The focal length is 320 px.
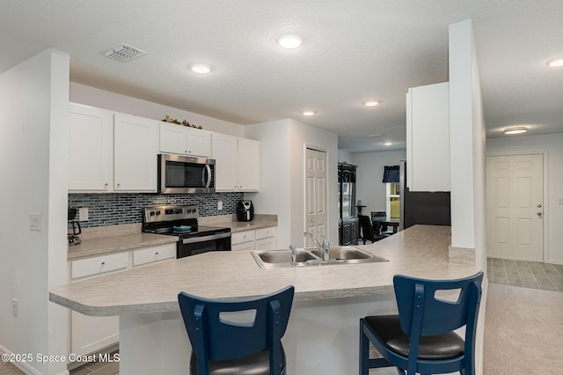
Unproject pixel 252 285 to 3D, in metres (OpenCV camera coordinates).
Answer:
(-0.14, 0.46, 1.50)

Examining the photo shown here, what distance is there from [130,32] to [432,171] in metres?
2.09

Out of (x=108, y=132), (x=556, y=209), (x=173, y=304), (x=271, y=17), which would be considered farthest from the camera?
(x=556, y=209)

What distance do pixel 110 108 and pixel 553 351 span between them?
4.60m

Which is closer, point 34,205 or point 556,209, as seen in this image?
point 34,205

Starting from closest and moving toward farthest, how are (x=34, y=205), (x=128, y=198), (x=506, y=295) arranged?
(x=34, y=205) < (x=128, y=198) < (x=506, y=295)

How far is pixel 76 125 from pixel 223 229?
176 centimetres

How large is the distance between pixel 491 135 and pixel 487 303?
11.3ft

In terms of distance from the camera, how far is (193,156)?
3.76m

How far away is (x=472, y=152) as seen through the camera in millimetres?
1805

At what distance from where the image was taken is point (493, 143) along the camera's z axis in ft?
20.7

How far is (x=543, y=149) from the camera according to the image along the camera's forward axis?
19.3 ft

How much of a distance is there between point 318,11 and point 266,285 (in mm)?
1491

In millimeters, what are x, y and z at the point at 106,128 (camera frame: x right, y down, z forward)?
(-1536, -520, 2826)

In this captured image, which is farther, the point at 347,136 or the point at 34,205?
the point at 347,136

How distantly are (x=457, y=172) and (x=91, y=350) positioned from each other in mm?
2892

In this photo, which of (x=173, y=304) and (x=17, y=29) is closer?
(x=173, y=304)

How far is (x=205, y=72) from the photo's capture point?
2.71 m

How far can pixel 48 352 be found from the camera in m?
2.25

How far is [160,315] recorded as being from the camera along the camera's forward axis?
61.7 inches

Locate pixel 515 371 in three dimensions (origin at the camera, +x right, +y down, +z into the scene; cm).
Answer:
(178, 139, 246)

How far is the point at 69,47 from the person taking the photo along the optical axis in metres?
2.26

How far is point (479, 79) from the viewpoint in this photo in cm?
285
